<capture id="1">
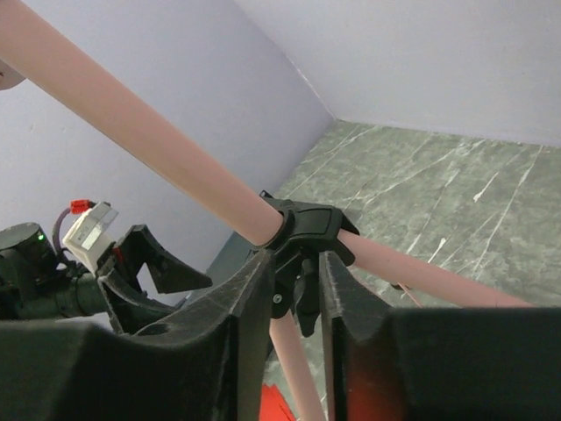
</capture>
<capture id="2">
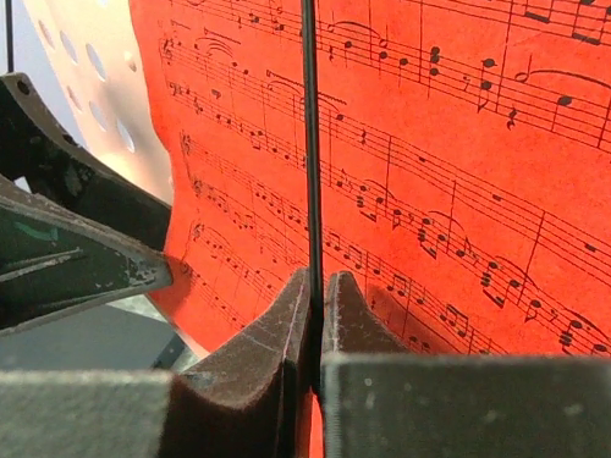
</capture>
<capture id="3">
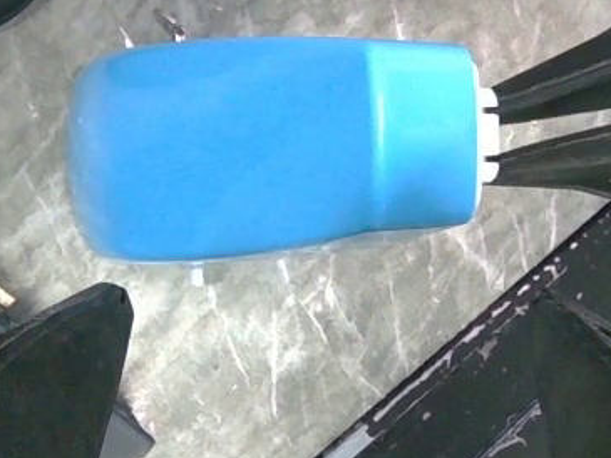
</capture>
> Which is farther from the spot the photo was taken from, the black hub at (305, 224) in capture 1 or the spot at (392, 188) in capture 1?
The spot at (392, 188) in capture 1.
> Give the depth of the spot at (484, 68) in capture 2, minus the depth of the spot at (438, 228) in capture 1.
-14.8 inches.
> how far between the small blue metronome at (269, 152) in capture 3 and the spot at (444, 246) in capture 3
9.1 inches.
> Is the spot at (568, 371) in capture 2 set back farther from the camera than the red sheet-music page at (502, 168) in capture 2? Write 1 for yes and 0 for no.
0
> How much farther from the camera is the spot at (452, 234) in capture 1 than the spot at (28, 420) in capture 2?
16.7 inches.
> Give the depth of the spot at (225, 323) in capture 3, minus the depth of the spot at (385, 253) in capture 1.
6.6 inches.
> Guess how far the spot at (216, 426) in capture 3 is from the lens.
13.4 inches.
